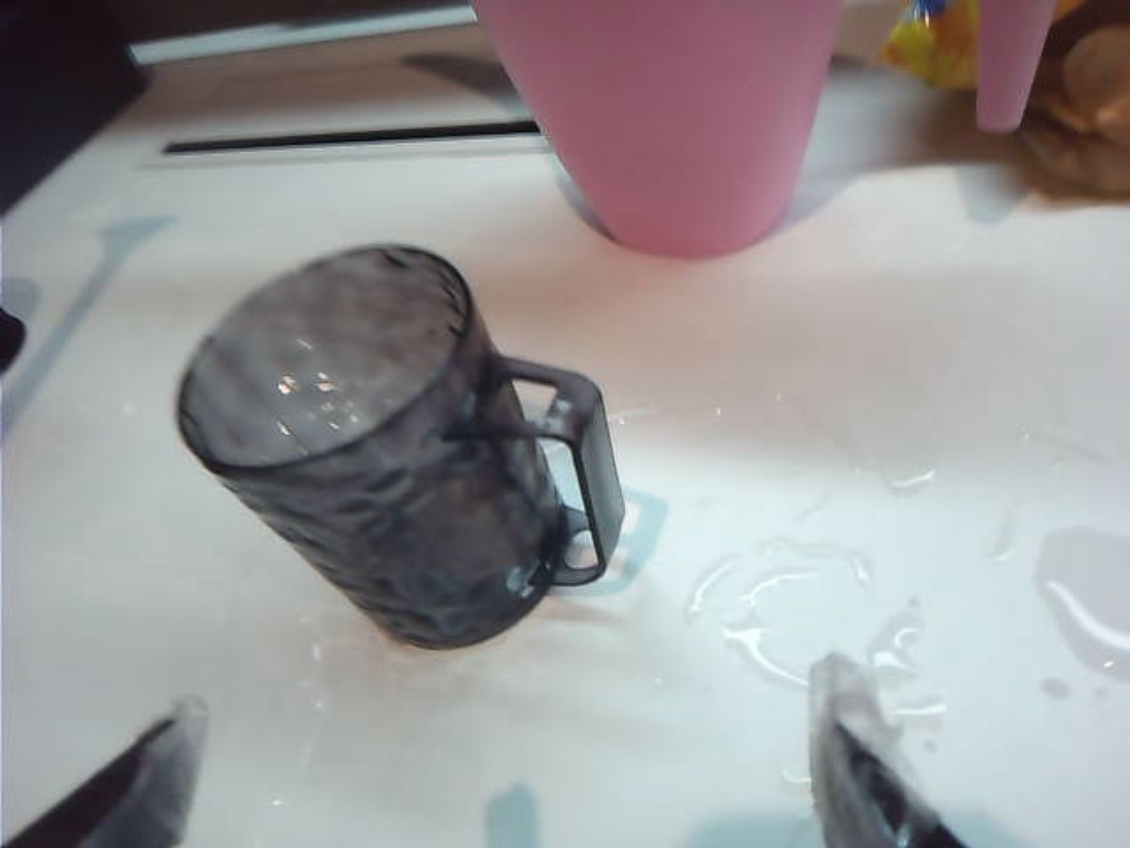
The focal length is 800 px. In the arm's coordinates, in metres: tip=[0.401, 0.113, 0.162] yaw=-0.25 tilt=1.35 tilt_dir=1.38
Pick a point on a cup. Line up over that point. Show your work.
Cup: at (371, 460)
Spot straight below the gripper: below the picture
Offset right in the picture ~ -0.045 m
Offset up in the picture ~ 0.077 m
Picture right, in the arm's axes = (cos(yaw), sin(yaw)) = (cos(-0.25), sin(-0.25)) = (0.969, -0.247)
Picture up, in the arm's axes = (-sin(yaw), cos(yaw)) = (0.247, 0.969)
Move = offset right * picture right + offset up * picture up = -0.045 * (0.969, -0.247) + 0.077 * (0.247, 0.969) = (-0.025, 0.086) m
New position = tip + move = (0.401, 0.113) + (-0.025, 0.086) = (0.376, 0.199) m
Distance to move = sqrt((-0.025)**2 + 0.086**2) = 0.090 m
Lined up before moving (within 0.02 m)? 0.090 >= 0.02, so no
